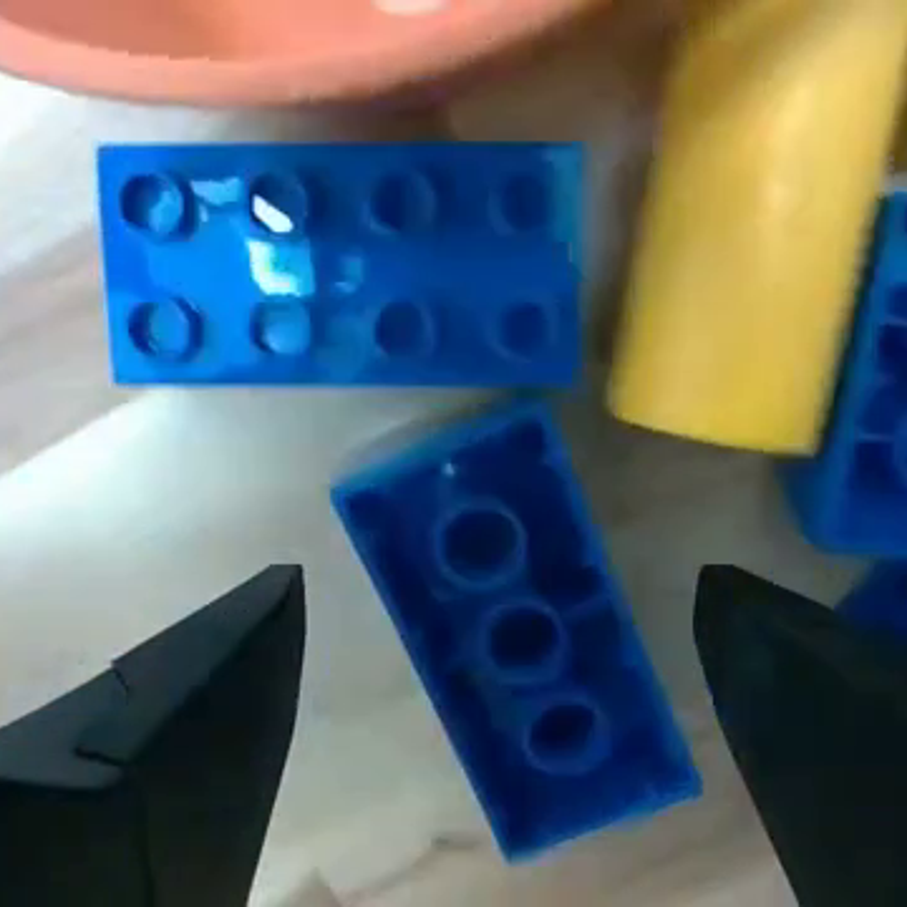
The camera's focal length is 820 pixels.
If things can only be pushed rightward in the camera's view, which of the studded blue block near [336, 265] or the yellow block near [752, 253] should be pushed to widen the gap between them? the yellow block
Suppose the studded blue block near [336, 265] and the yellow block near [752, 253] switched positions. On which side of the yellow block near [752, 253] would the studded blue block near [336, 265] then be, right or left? right
